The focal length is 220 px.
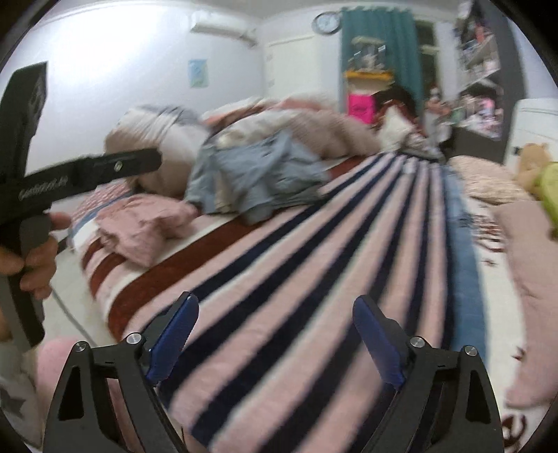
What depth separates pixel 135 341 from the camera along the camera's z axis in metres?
0.066

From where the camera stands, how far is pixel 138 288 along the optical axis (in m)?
0.298

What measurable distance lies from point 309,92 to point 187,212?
0.817m

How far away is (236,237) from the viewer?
1.376 ft

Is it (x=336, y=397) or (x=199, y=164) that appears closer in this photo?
(x=336, y=397)

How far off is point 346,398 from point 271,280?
199mm

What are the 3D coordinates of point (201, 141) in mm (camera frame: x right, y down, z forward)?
(-215, -282, 560)

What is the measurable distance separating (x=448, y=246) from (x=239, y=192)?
18.47 inches

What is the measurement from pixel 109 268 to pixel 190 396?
0.322 metres

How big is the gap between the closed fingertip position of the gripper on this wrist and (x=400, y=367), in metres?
0.086

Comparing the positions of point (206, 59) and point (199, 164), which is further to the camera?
point (206, 59)

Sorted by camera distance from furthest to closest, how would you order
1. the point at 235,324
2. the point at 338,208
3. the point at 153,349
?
the point at 338,208
the point at 235,324
the point at 153,349

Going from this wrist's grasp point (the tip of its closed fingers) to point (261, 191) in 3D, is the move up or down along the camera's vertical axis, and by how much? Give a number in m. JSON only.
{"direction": "up", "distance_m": 0.132}

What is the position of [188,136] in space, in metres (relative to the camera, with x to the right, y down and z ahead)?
(-0.254, -0.299, 0.550)

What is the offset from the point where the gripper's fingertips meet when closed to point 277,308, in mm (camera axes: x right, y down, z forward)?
(4, 57, 141)

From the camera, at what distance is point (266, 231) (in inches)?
17.08

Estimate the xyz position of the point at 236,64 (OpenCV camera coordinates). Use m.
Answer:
(-0.552, -2.515, 2.342)

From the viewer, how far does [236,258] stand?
365 millimetres

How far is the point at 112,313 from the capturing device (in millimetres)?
265

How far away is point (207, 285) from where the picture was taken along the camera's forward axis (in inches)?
12.14

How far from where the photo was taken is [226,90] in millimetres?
2426

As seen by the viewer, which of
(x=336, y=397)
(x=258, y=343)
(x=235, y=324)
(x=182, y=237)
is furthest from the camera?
(x=182, y=237)

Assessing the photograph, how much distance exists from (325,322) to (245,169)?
1.108ft

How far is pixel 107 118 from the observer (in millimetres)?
1389

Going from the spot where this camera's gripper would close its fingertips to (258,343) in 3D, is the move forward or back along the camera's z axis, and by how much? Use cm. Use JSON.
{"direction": "forward", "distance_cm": 9.8}

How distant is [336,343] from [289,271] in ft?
0.461

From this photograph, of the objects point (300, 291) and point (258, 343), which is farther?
point (300, 291)
